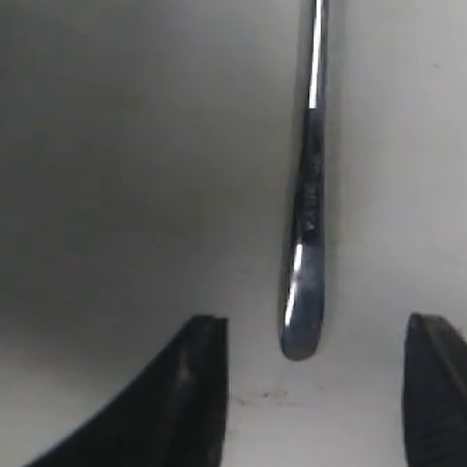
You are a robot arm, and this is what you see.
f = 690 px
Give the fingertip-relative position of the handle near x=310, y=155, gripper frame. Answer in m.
0.002 meters to the left; 0.022 meters up; 0.050 meters forward
